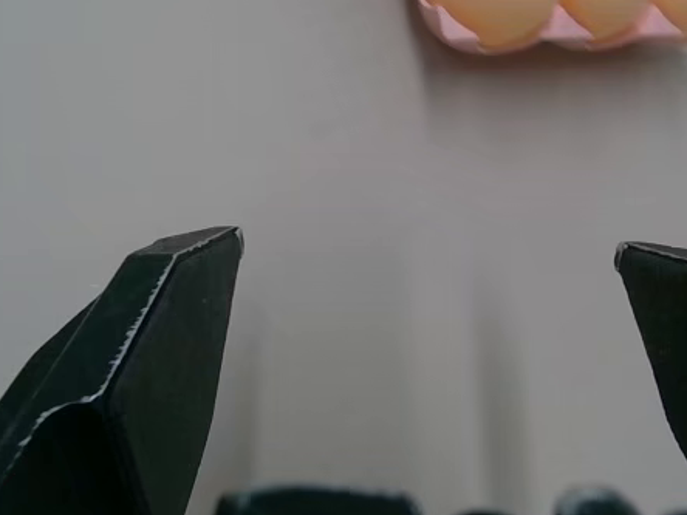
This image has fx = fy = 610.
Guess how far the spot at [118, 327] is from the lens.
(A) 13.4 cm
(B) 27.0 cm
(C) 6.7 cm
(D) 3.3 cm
C
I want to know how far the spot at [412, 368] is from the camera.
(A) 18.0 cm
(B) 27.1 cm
A
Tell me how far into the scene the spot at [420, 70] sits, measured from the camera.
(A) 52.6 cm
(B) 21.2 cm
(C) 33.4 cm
B
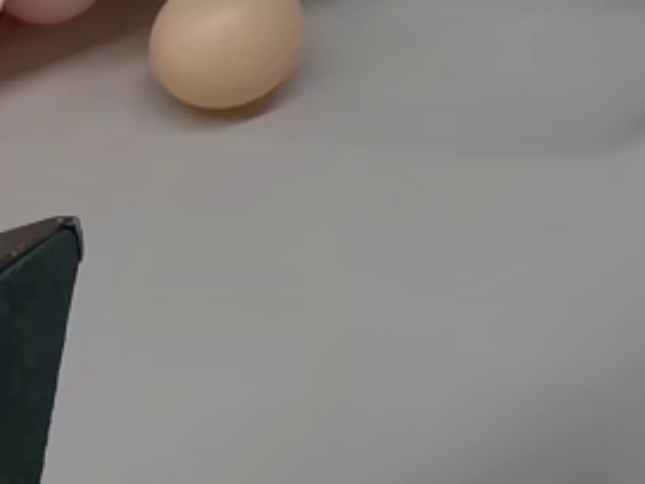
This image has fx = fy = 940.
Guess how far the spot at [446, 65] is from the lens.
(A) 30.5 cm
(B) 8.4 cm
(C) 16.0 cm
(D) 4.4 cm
A
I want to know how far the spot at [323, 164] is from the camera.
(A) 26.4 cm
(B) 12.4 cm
A
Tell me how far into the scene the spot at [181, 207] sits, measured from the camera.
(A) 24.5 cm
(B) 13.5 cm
A
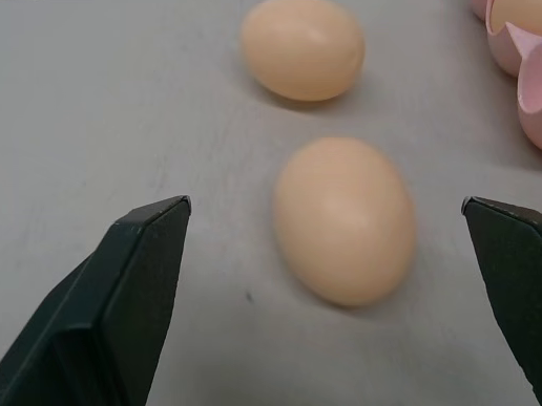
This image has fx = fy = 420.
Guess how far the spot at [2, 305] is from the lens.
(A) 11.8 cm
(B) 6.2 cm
A
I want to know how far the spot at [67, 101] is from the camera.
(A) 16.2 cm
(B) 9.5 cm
A
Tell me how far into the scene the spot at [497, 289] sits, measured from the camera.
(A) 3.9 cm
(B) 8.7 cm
B
